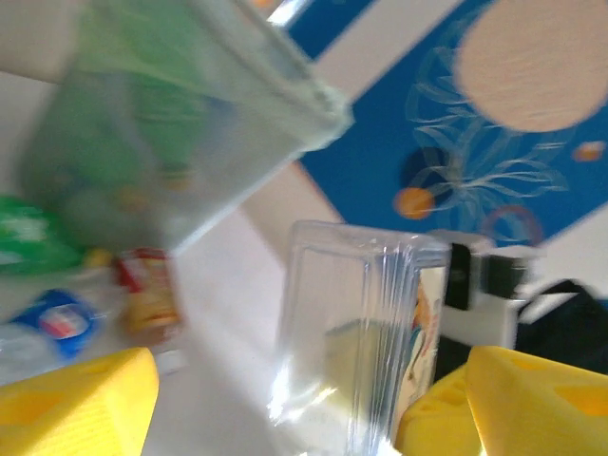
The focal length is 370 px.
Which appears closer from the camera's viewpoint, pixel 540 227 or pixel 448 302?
pixel 448 302

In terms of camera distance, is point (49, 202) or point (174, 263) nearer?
point (49, 202)

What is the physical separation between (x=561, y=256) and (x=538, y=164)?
157 millimetres

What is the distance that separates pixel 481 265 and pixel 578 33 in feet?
1.91

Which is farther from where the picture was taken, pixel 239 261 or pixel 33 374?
pixel 239 261

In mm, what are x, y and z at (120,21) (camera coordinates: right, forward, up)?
(-131, 263, 147)

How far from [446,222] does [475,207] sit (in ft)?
0.18

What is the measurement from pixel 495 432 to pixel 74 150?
1.217ft

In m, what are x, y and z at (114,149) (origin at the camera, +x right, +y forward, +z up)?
(-0.167, 0.326, 0.068)

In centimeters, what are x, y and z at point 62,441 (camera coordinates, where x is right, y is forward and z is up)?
(-4.0, 6.1, -3.5)

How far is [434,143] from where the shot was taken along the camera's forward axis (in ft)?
2.18

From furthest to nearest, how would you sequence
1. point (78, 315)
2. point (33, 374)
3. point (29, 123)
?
1. point (29, 123)
2. point (78, 315)
3. point (33, 374)

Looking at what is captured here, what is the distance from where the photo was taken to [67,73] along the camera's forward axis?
0.31 meters

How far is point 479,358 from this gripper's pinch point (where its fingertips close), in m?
0.04

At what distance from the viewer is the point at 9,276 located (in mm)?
325

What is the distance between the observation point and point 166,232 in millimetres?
419

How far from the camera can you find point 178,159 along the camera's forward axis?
1.100ft

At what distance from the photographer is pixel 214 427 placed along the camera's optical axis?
389 millimetres

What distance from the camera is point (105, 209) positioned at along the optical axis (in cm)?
36.0

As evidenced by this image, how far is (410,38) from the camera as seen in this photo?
2.171ft

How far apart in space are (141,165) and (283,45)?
0.881 ft

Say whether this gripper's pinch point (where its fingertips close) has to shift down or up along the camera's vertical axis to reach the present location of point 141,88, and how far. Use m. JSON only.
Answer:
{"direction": "up", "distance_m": 0.146}

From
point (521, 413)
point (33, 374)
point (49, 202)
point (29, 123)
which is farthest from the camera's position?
point (29, 123)

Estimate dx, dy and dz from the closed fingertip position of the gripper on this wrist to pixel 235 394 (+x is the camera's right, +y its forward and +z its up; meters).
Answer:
(-0.083, 0.343, -0.162)

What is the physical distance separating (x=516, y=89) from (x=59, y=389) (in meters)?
0.71

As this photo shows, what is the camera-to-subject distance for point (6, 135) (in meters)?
0.42

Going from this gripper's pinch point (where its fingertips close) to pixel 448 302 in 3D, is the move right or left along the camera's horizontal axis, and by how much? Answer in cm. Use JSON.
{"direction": "right", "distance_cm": 8.3}
